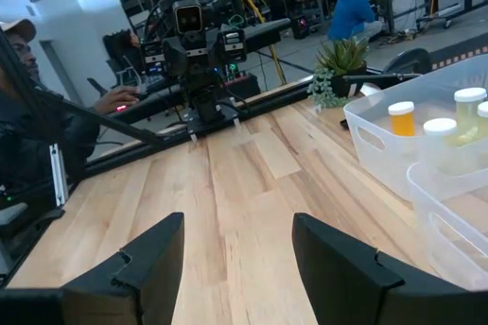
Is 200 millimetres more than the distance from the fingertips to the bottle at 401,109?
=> No
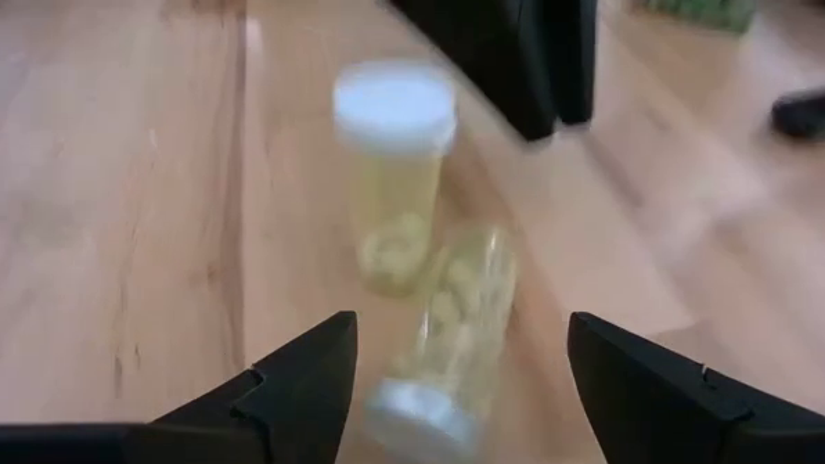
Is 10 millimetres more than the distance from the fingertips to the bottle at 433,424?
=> No
